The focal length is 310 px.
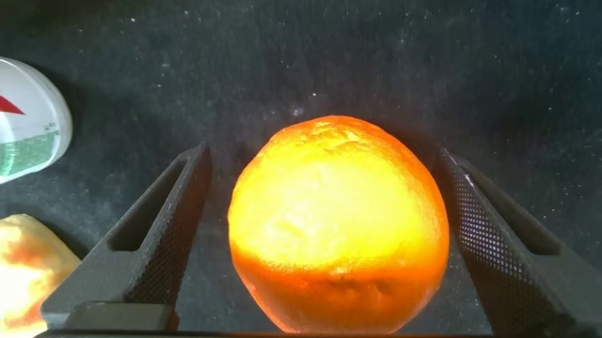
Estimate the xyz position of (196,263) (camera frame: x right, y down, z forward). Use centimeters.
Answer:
(-5.5, 4.9, 16.3)

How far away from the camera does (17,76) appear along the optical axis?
119mm

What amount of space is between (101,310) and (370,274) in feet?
0.194

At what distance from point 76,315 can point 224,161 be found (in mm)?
86

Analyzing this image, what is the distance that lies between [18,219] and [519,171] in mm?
242

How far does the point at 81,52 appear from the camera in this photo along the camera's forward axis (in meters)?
0.127

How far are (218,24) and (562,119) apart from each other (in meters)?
0.142

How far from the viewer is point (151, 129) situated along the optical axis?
5.40 inches

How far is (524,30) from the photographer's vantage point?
11.1cm

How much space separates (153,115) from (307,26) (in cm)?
7.6

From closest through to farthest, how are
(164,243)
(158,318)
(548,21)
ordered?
(158,318) → (164,243) → (548,21)

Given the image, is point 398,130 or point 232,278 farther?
point 232,278

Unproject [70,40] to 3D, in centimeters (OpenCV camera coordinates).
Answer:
(-9.5, -5.5, 12.6)

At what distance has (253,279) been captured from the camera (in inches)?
3.25

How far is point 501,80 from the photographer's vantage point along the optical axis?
0.118 metres

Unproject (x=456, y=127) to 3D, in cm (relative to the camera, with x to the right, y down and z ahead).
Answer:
(6.5, -1.9, 12.6)

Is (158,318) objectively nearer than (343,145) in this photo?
Yes

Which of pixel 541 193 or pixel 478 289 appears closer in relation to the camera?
pixel 478 289

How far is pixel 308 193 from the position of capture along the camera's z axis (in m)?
0.077

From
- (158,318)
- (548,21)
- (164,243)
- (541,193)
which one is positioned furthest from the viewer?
(541,193)

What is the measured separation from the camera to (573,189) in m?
0.131

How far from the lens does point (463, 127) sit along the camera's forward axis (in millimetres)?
125

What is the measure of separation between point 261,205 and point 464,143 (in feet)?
0.310
